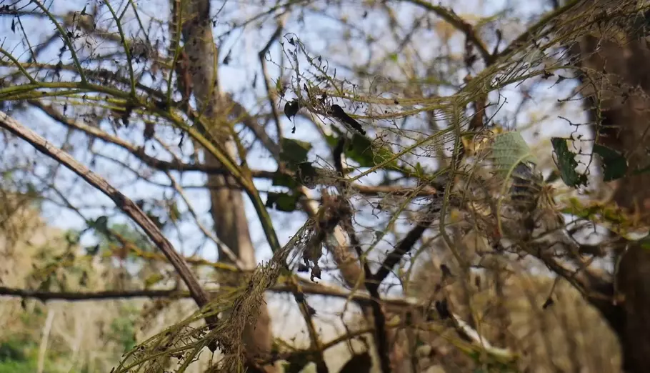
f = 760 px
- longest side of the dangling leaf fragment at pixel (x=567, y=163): 0.042 m.
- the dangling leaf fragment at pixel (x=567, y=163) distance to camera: 0.602 m.
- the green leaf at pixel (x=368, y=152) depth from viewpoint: 0.663 m.
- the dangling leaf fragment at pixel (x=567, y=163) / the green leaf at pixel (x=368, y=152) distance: 0.165 m.
